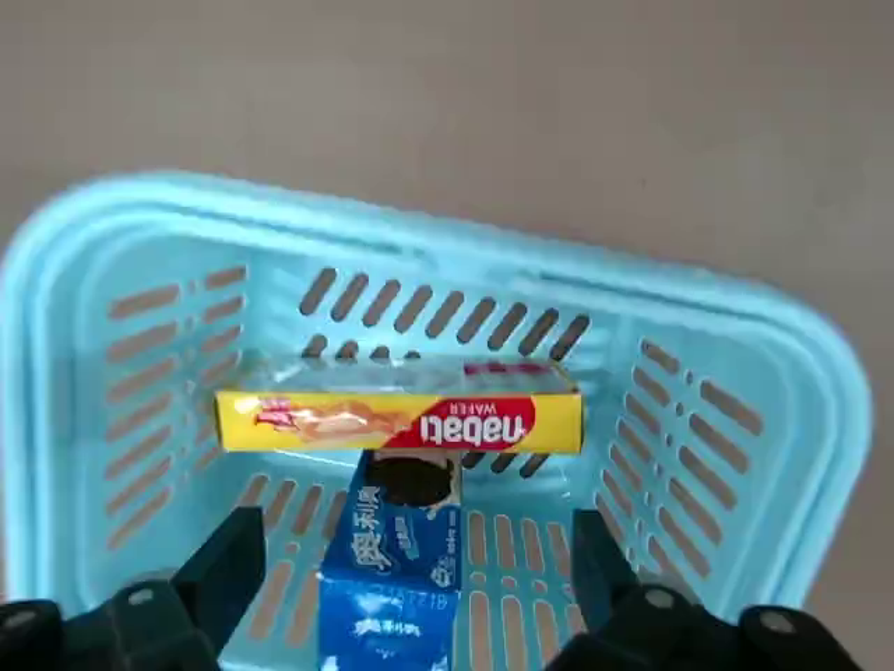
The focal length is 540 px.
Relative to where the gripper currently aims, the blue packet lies twenty-one millimetres left and fifty-four millimetres down.
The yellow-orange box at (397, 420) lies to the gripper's left.
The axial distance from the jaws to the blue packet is seventy-six millimetres.
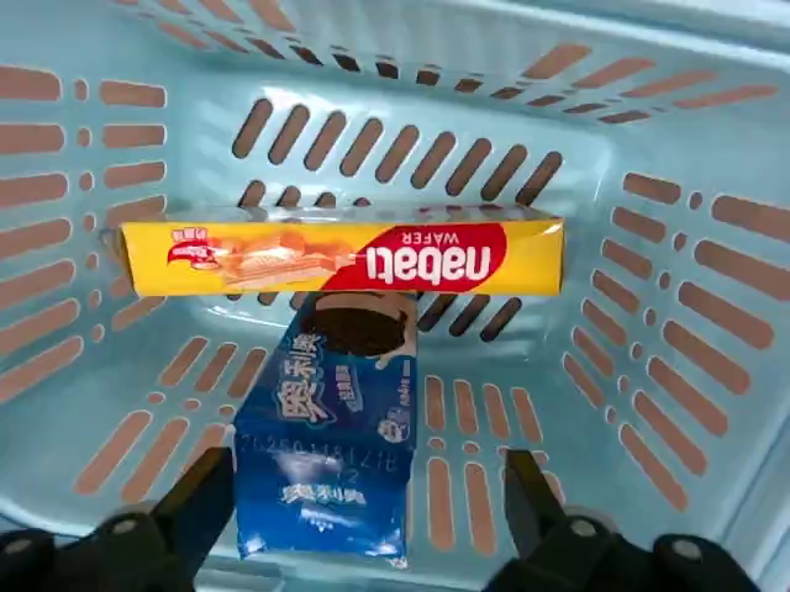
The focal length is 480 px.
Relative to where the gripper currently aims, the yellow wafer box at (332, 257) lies twenty-one millimetres left and sixty-three millimetres up.
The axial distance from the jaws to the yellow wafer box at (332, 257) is sixty millimetres.
